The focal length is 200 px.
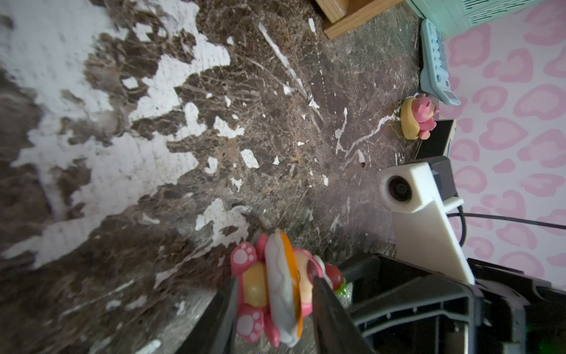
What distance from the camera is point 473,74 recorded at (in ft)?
1.59

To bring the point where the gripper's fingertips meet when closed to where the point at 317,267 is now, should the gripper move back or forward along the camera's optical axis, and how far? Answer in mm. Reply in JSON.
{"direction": "forward", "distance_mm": 20}

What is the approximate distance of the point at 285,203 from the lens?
0.496 ft

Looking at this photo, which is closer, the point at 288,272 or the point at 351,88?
the point at 288,272

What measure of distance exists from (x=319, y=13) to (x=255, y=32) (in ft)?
0.26

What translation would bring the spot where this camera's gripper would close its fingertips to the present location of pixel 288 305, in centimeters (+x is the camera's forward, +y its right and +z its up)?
(-0.5, 0.5, -0.5)

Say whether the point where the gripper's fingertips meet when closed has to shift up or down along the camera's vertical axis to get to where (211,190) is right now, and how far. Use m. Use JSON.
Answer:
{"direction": "up", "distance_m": 0.043}

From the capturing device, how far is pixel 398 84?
0.29m

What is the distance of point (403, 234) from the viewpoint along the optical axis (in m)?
0.17

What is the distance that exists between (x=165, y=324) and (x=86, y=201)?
0.220 ft

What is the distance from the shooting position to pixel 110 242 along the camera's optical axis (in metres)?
0.09

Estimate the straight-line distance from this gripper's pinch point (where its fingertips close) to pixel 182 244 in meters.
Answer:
0.05

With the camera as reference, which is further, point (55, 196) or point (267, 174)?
point (267, 174)

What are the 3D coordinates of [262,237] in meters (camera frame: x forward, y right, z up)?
(0.120, -0.009, -0.034)

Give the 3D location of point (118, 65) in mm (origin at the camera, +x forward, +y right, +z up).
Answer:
(84, -67, 44)

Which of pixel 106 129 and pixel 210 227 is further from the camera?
pixel 210 227

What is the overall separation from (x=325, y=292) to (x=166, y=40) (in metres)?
0.13

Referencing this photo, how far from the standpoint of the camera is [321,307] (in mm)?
79

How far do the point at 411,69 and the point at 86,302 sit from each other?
0.45 m

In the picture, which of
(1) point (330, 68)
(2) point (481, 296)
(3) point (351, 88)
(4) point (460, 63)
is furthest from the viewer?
(4) point (460, 63)

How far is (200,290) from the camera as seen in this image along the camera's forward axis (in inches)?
4.37

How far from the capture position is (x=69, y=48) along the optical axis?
74 millimetres

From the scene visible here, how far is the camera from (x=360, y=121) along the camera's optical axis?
223mm

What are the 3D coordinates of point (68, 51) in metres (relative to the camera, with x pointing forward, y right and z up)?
(0.074, -0.078, 0.044)

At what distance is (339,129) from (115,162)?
17.6cm

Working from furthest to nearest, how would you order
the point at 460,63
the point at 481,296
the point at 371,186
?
the point at 460,63
the point at 371,186
the point at 481,296
